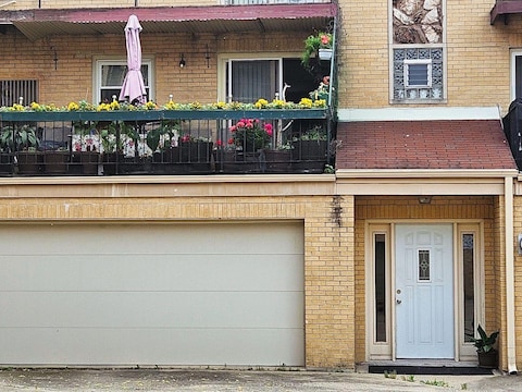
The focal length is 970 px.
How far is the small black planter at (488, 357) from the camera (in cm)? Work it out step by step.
Opposite edges: (477, 358), (498, 358)
True size ≈ 30.4 cm
Size in pixels = 498 - 477 = 21 px
Depth = focal length * true size / size in pixels = 970 * 30.4 / 21 = 1404.2 cm
